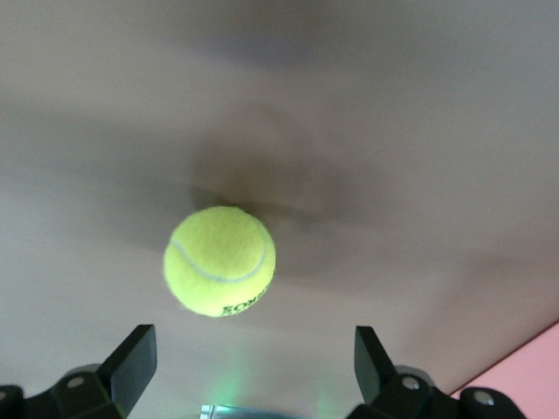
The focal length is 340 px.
The distance from the ball at (220, 261) to point (244, 406) is three hundred fifty millimetres.
In camera coordinates, point (244, 406) has a depth of four hundred forty-four millimetres.
In this image, the depth of point (349, 231) is roughly two hundred thirty-one millimetres.
The Euclidean distance from point (219, 164) to point (521, 394) measures three hundred twenty-five millimetres.
The camera sees the ball at (220, 261) at a depth of one hundred eighty-two millimetres.
Point (219, 164) is at a depth of two hundred three millimetres.
From the look of it, point (521, 394) is two hundred ninety-five millimetres from the camera.
